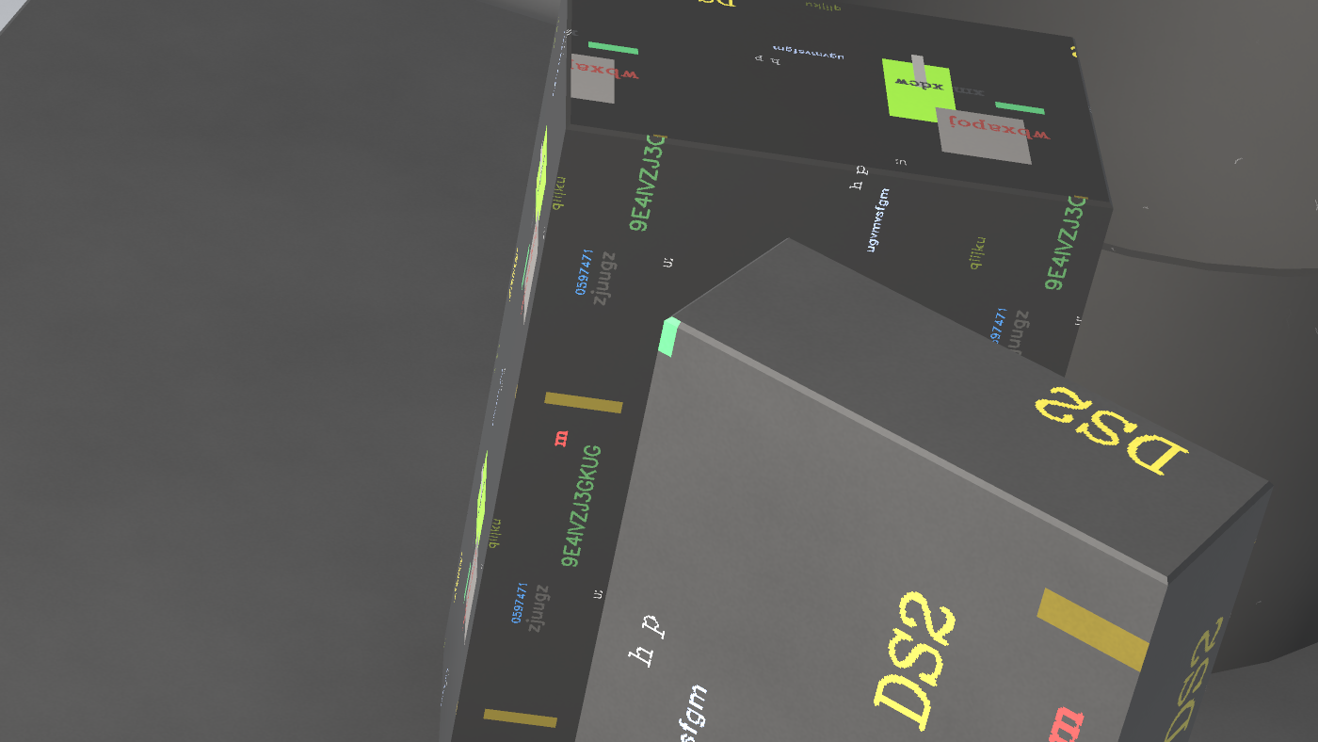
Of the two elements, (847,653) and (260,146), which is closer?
(847,653)

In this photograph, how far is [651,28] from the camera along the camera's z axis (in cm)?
69.8

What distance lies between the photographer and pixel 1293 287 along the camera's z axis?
783 mm

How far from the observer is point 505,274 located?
0.941 meters

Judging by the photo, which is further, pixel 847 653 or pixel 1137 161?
pixel 1137 161

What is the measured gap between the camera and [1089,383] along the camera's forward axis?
79.5 cm

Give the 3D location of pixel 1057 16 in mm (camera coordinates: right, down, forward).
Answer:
(106, -94, 963)

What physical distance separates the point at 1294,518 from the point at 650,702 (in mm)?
257

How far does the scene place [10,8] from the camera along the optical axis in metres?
2.145

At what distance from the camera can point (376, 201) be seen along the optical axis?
959mm

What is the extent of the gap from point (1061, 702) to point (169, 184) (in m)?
0.437

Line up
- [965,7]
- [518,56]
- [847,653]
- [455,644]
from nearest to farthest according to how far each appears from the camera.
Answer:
[847,653], [455,644], [965,7], [518,56]

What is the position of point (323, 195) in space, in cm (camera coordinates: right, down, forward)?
(-8.9, -4.6, 95.7)

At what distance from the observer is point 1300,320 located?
790 millimetres

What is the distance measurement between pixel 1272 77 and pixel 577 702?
31.5cm

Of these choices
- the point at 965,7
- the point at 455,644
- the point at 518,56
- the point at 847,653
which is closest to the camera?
the point at 847,653

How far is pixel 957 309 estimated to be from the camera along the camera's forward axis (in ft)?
2.249

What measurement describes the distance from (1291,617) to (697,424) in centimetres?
30.4

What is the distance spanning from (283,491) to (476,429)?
57 mm

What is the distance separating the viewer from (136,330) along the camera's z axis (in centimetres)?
89.0

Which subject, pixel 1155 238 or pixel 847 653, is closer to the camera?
pixel 847 653

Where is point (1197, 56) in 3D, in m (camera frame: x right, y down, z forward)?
(0.143, -0.084, 0.961)

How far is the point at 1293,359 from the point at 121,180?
32.1 cm
